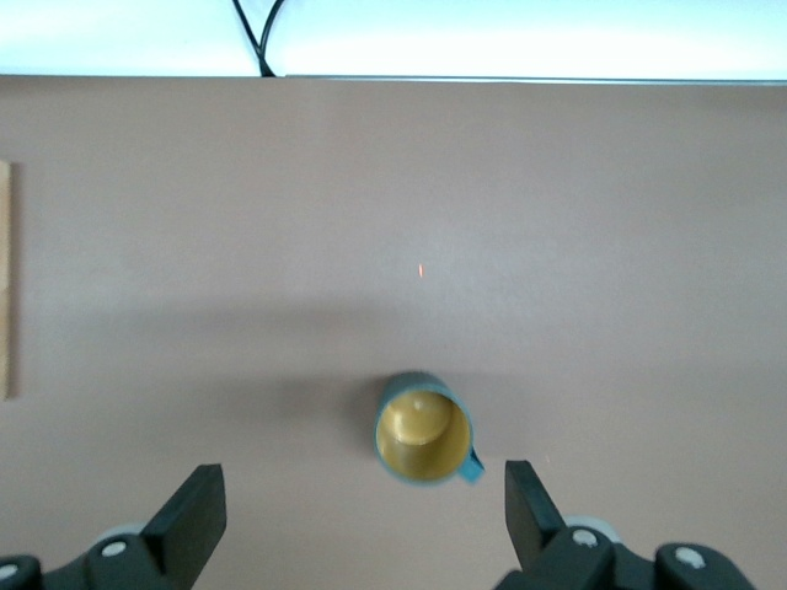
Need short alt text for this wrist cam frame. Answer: Gripper jaws near a mug on a plain surface
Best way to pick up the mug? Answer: Open the jaws wide enough to clear the handle, then close gently on the mug's outer walls.
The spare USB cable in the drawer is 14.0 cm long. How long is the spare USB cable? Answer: 14.0 cm
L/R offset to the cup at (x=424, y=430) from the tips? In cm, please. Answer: Right: 4.2 cm
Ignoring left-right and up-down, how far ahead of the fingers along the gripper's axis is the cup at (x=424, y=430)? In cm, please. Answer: 30.1 cm
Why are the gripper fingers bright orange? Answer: They aren't, they're black.
